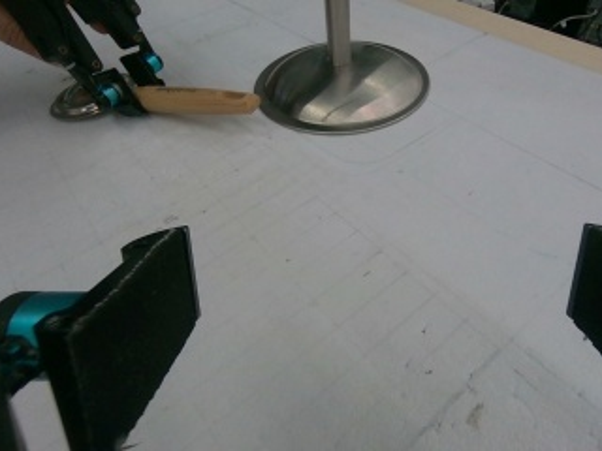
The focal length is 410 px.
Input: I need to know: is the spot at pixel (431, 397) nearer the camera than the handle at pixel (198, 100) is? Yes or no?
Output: Yes.
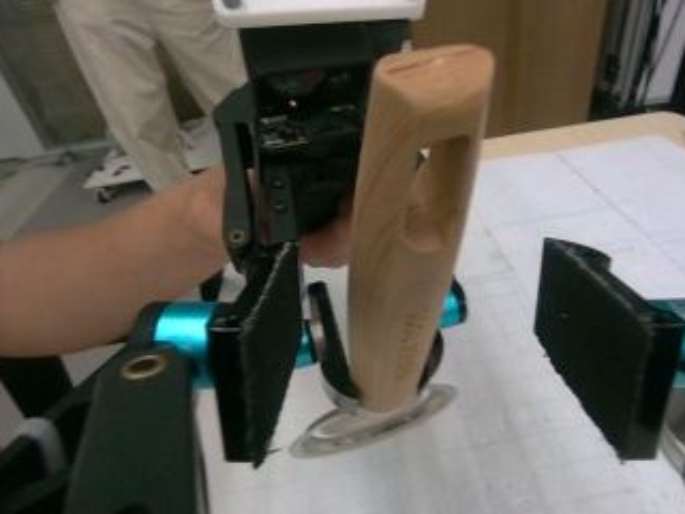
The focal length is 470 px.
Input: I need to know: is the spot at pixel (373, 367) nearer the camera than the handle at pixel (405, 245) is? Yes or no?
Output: No.
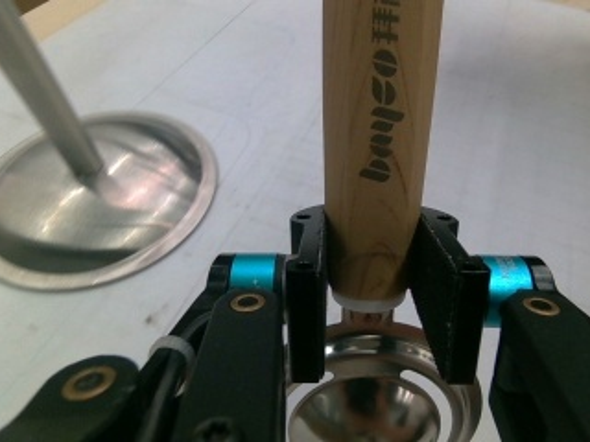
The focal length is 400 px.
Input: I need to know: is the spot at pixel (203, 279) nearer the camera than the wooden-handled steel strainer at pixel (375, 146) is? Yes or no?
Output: No.
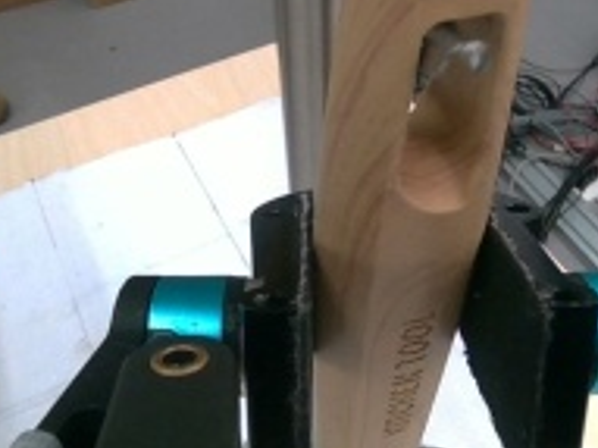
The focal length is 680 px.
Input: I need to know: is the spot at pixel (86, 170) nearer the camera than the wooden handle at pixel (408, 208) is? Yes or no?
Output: No.
